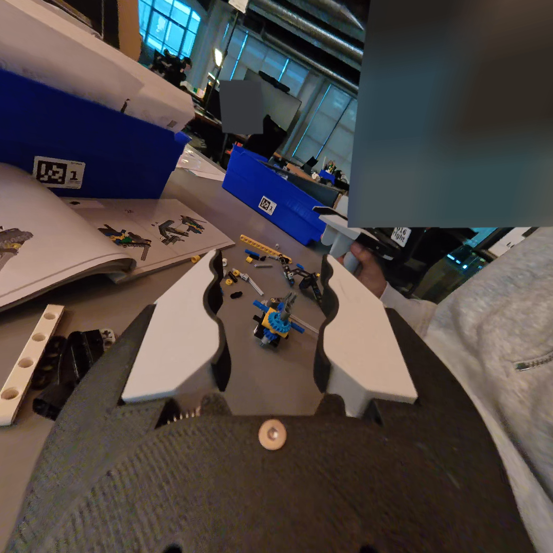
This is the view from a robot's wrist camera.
- camera to the open instruction booklet located at (x=98, y=239) distance pls
[A] 18.3 centimeters [B] 10.5 centimeters [C] 31.8 centimeters
- [A]
- Would you say the long yellow beam located at (x=265, y=248) lies more than 60 centimeters from where the camera is?
[A] Yes [B] No
- [B]
- How much more distant than point (x=158, y=436) is point (x=34, y=198)?
[A] 5.9 centimeters [B] 12.8 centimeters [C] 60.0 centimeters [D] 27.7 centimeters
- [B]
- the depth at the small part-built lego model located at (x=274, y=323)?
[A] 36.9 centimeters [B] 130.9 centimeters [C] 19.6 centimeters [D] 69.5 centimeters
- [C]
- What's the z-distance of point (x=214, y=352) from the camera?
[A] 7.2 centimeters [B] 2.2 centimeters [C] 4.0 centimeters [D] 1.2 centimeters
- [A]
- does point (x=74, y=32) exceed 8.9 centimeters in distance from the camera
[A] Yes [B] No
- [A]
- Report the depth value at point (x=235, y=532).
[A] 3.8 centimeters [B] 7.1 centimeters
- [A]
- Camera distance of point (x=243, y=286)?
[A] 41.8 centimeters [B] 28.8 centimeters
- [B]
